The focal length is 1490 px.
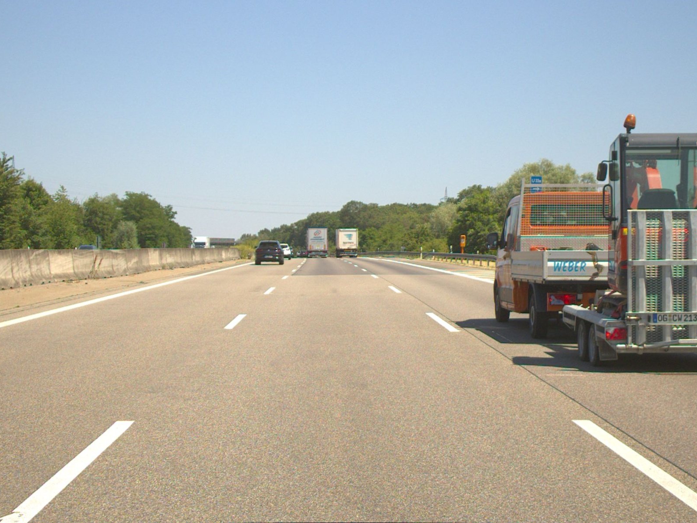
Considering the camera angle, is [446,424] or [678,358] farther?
[678,358]

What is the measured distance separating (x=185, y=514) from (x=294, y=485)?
4.08 feet

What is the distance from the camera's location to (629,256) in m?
20.0

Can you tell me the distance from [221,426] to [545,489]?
3614 mm

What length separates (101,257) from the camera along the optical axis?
5817cm

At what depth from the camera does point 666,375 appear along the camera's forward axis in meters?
16.8

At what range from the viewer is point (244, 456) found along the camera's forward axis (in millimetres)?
10224

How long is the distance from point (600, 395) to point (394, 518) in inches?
272

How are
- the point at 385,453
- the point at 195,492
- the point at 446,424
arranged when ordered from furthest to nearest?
1. the point at 446,424
2. the point at 385,453
3. the point at 195,492

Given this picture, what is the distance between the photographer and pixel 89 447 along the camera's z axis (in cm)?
1075

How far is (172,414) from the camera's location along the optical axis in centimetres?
1281

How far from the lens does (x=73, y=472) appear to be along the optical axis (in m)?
9.61

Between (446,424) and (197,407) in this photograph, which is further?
(197,407)

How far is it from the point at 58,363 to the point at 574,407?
6.98 meters

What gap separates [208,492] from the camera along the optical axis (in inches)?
351

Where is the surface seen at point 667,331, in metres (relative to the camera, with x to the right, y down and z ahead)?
(3.32, 0.72, 15.57)

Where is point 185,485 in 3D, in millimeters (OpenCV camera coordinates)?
(-996, 1360, 9133)

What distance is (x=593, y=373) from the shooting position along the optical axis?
668 inches

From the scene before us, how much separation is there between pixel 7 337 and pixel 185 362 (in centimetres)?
526

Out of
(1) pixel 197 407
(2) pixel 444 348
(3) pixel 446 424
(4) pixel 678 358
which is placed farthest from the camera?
(2) pixel 444 348

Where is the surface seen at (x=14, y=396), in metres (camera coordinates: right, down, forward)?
(-3.18, 1.27, 14.20)

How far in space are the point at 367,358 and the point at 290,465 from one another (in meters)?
8.87

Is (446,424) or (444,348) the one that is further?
(444,348)
